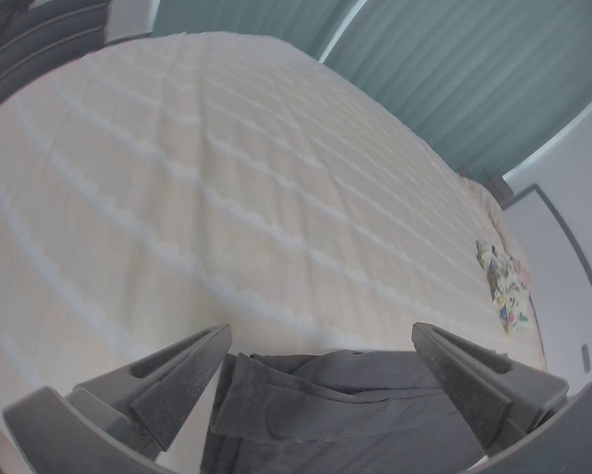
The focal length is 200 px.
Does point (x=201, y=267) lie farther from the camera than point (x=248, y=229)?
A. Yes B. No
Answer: B.
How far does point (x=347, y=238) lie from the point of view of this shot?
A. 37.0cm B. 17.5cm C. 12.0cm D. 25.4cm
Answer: D.
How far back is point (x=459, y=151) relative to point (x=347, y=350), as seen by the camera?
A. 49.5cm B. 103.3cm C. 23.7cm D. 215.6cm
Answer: B.
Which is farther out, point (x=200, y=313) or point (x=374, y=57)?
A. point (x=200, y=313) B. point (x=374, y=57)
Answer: B.
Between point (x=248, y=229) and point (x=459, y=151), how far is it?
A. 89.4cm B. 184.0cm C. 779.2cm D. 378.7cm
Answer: B.
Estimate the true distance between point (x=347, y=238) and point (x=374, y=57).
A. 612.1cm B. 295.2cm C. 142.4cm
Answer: C.
